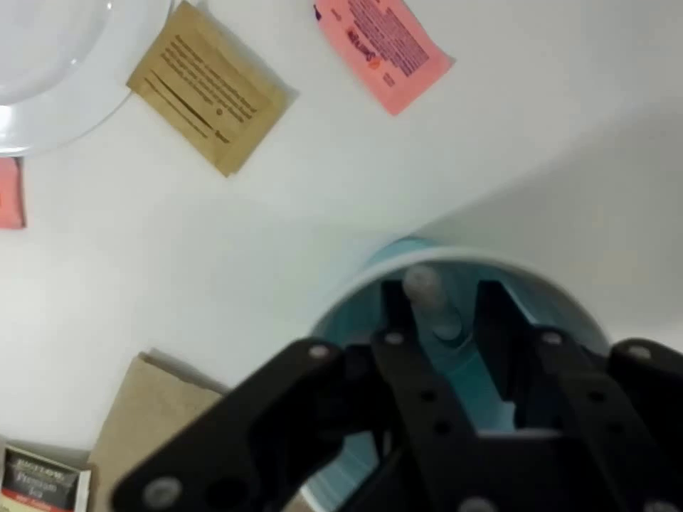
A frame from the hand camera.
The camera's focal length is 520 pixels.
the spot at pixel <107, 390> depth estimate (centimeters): 27
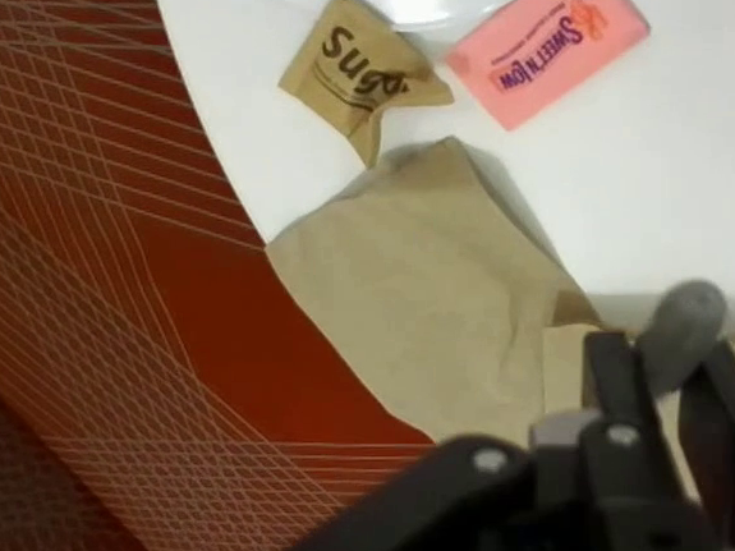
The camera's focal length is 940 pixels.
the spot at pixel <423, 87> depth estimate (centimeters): 32
